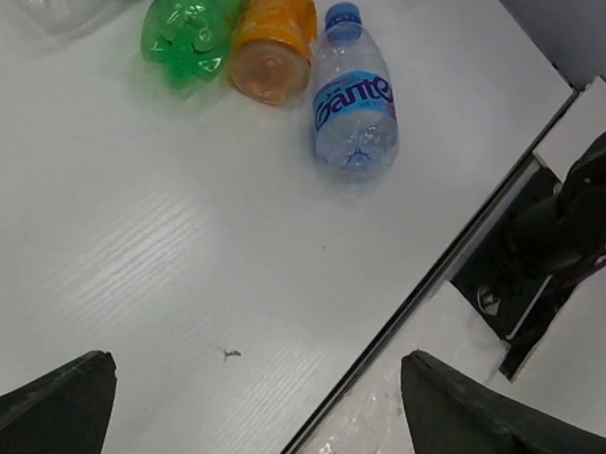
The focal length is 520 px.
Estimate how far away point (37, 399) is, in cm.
10.4
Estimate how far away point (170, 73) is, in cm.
37.0
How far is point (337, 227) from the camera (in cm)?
42.0
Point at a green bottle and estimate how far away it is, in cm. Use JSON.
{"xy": [193, 15], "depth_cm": 34.4}
